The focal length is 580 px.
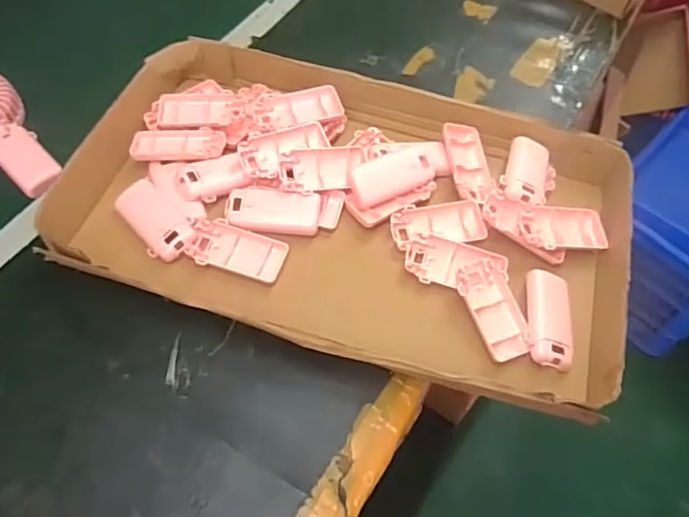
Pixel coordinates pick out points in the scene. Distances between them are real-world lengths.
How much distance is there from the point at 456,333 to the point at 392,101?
281 millimetres

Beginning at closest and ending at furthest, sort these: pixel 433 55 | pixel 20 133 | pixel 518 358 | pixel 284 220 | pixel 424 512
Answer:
pixel 518 358, pixel 284 220, pixel 20 133, pixel 433 55, pixel 424 512

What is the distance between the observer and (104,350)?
51.1cm

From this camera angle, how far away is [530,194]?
1.891 feet

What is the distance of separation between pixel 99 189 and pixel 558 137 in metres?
0.49

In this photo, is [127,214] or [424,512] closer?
[127,214]

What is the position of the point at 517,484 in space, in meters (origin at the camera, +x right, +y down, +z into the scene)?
(0.327, 0.428, 1.088)

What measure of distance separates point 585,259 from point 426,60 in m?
0.33

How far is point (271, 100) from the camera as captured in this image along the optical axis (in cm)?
64.5

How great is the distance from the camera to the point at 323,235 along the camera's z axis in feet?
1.90

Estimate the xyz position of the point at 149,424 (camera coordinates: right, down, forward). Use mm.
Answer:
(-162, 138, 478)

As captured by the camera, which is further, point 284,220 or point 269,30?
point 269,30

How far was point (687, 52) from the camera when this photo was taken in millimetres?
1255

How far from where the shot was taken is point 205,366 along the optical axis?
1.665 ft

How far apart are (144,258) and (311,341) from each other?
0.20 meters

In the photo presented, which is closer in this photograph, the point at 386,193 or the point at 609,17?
the point at 386,193

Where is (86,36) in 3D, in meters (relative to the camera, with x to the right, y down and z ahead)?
(-0.358, -0.307, 0.796)

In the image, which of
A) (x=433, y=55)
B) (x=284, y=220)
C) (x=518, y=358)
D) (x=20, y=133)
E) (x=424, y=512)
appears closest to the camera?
(x=518, y=358)

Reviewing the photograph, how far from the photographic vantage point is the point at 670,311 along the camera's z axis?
1212 mm

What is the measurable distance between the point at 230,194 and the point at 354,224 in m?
0.13

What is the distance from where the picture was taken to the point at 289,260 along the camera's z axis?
0.56 meters

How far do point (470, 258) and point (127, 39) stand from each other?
585 millimetres

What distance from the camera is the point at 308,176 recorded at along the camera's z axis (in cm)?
59.4
